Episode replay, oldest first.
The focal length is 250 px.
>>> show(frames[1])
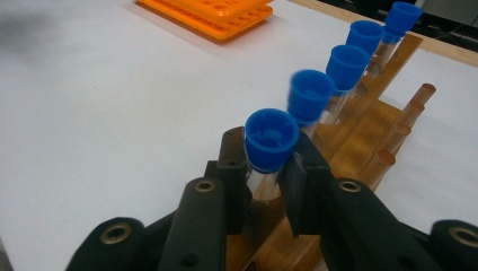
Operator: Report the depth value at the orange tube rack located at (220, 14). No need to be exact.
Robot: It's 31 cm away.
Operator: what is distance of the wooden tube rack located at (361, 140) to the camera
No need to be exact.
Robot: The camera is 22 cm from the wooden tube rack located at (361, 140).
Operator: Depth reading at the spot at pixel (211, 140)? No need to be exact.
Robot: I'd estimate 23 cm.
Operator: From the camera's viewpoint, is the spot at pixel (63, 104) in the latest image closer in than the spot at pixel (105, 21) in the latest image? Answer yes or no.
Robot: yes
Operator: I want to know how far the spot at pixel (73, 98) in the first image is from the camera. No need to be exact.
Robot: About 27 cm from the camera.
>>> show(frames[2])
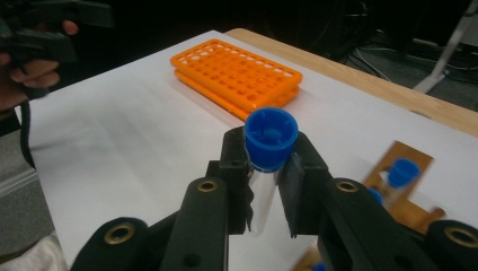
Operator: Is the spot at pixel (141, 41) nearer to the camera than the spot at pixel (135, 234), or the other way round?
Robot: The spot at pixel (135, 234).
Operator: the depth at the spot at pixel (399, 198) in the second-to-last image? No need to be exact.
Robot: Estimated at 20 cm.
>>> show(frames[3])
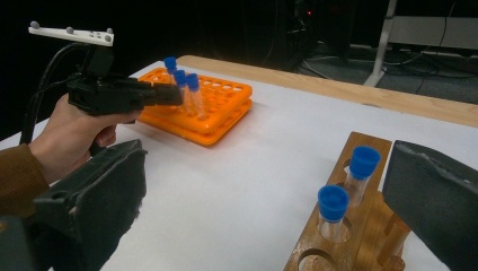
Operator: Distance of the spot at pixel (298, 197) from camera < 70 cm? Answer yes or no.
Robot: yes
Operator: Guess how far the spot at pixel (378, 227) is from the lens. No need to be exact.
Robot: Estimated at 23 cm.
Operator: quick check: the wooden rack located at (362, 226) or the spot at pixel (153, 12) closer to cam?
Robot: It looks like the wooden rack located at (362, 226) is nearer.
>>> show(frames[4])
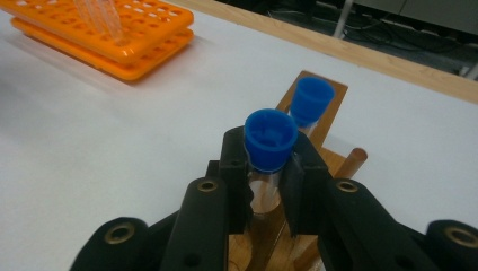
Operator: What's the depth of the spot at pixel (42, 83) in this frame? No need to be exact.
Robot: I'd say 29 cm.
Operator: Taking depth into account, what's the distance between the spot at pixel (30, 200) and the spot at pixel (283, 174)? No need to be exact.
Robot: I get 22 cm.
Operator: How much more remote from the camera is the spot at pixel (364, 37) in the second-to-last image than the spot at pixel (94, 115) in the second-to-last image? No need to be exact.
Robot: Something like 169 cm.
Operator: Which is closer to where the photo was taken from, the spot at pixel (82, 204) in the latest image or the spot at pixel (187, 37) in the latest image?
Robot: Looks like the spot at pixel (82, 204) in the latest image.
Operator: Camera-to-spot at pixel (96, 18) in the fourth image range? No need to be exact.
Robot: Around 25 cm.
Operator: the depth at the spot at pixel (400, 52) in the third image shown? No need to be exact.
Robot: The spot at pixel (400, 52) in the third image shown sits about 185 cm away.
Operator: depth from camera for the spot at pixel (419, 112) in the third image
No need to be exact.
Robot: The camera is 40 cm from the spot at pixel (419, 112) in the third image.
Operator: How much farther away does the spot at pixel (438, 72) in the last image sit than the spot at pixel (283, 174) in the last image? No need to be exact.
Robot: 28 cm more distance.
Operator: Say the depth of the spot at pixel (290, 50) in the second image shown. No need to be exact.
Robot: I'd estimate 62 cm.
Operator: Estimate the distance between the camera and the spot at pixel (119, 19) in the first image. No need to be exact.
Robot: About 40 cm.
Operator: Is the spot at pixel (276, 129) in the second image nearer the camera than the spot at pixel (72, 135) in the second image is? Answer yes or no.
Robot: yes
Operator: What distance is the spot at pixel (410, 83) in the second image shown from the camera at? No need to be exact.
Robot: Approximately 152 cm.
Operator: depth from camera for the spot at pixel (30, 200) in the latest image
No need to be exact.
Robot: The depth is 20 cm.
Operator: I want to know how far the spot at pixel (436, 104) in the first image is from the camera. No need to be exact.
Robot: Roughly 28 cm from the viewpoint.
